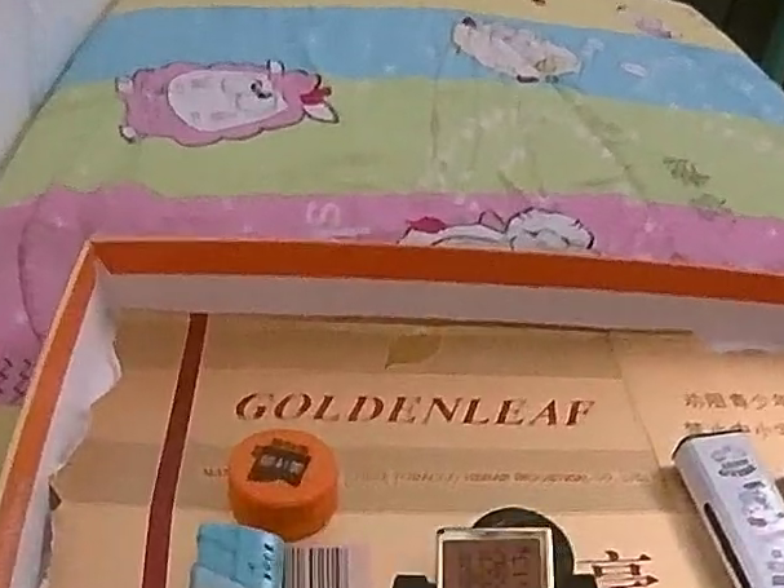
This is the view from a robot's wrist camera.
the orange cap - width - 3 cm
distance camera to the orange cap - 20 cm
